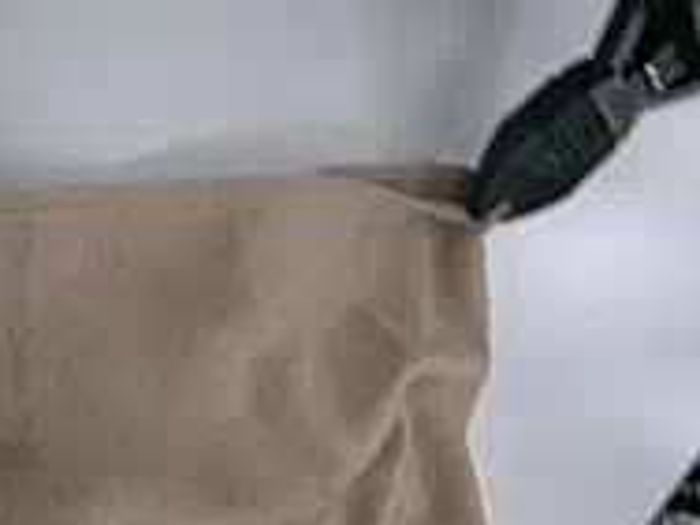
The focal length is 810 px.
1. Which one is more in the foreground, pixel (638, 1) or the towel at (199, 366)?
the towel at (199, 366)
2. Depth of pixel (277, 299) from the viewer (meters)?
roughly 0.365 meters
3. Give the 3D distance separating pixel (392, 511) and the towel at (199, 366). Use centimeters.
roughly 13.5 centimeters
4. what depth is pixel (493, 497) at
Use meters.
roughly 0.558 meters
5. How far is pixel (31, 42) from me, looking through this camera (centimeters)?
roughly 27.6 centimeters
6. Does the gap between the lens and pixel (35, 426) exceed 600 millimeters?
nope
